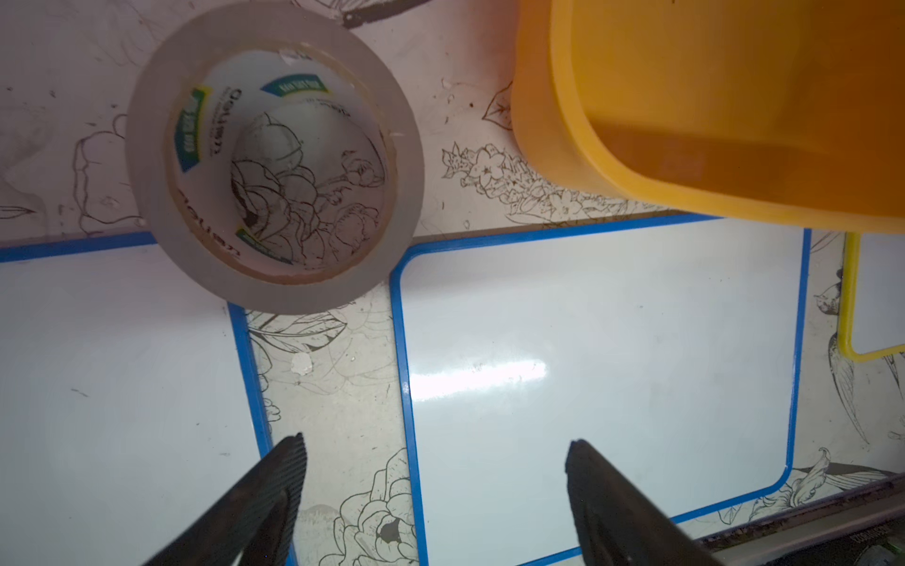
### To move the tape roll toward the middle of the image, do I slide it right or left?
Right.

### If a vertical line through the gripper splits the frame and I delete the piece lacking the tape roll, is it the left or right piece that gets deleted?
Right.

